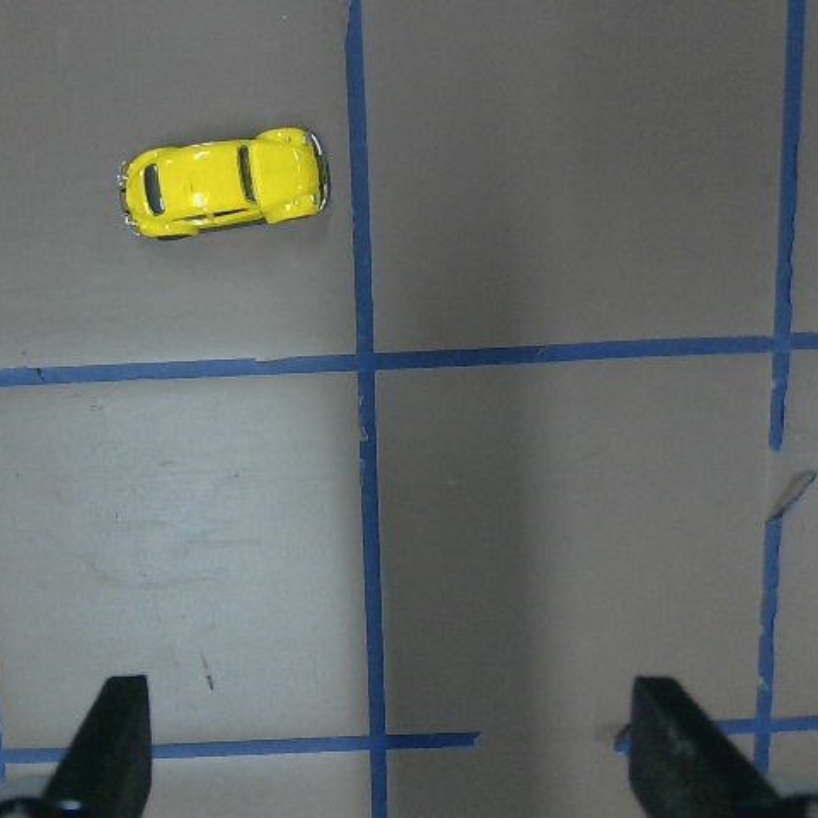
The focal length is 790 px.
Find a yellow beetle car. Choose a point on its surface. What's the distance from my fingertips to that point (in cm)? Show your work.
Where the fingertips would meet: at (384, 695), depth ≈ 16.0 cm
Yellow beetle car: at (271, 178), depth ≈ 41.8 cm
Ahead = object depth − fingertip depth = 41.8 − 16.0 = 25.8 cm
Right of the fingertips ≈ -4.0 cm
Down from the fingertips ≈ -18.1 cm
Straight-line distance = √(ahead² + right² + down²) = √(25.8² + (-4.0)² + (-18.1)²) = 31.8 cm
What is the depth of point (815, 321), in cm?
45.7
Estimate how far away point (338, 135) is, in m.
0.443
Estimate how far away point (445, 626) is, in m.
0.486
